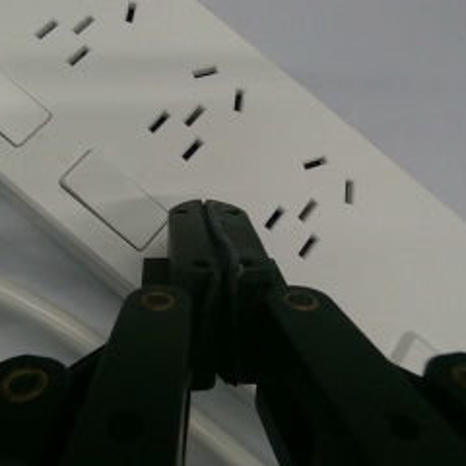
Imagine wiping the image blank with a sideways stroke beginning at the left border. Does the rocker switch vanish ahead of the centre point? yes
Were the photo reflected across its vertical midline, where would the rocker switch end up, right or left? right
